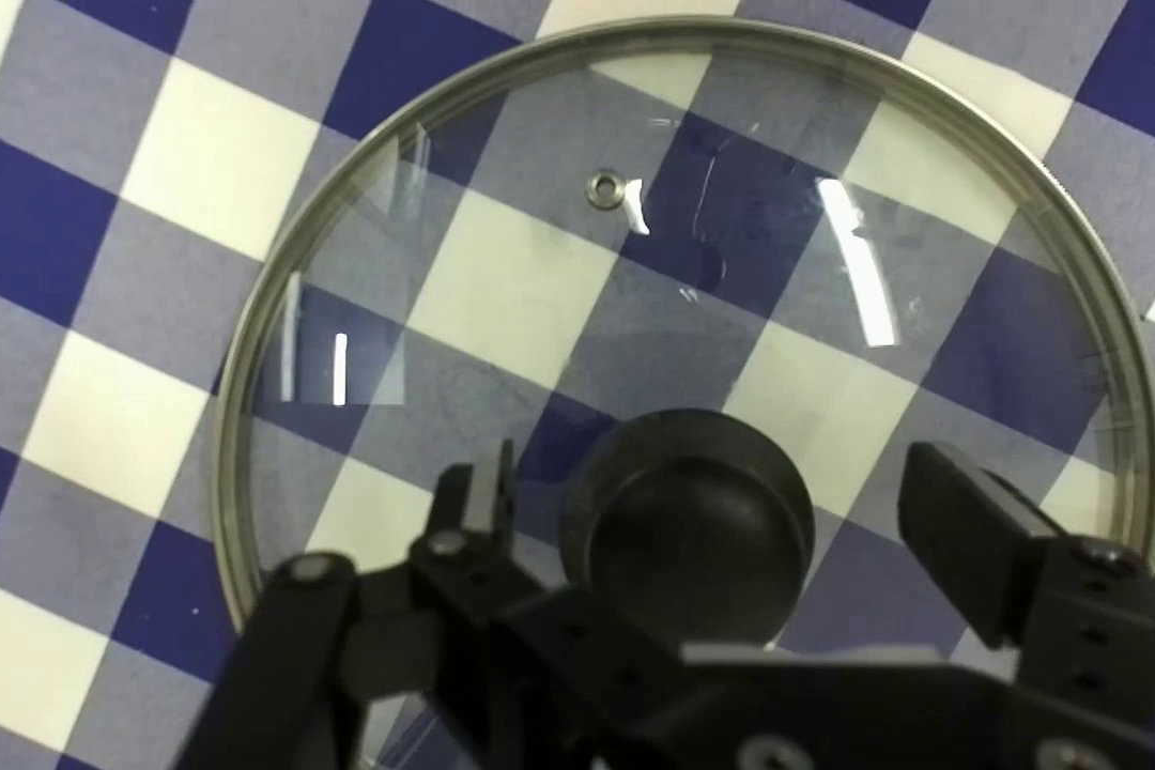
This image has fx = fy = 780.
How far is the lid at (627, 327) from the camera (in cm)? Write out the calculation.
True span ≈ 23.8 cm
Edges: (249, 305), (1144, 359)
Span in pixels = √((1144 - 249)² + (359 - 305)²) = 897 px
Distance = focal length × true span / span in pixels = 780 × 23.8 / 897 = 20.7 cm
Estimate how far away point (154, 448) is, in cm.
22.5
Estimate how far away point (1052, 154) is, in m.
0.203
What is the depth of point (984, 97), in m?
0.202
